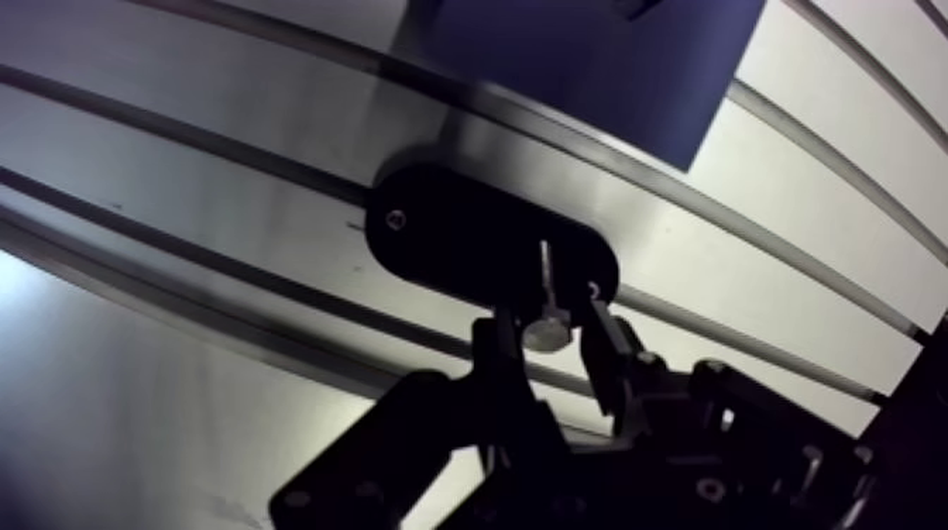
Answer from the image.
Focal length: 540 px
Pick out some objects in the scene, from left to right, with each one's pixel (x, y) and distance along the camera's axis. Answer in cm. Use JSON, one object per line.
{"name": "black oval plate", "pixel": [433, 226], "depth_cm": 20.1}
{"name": "dark blue panel", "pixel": [656, 82], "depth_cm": 12.0}

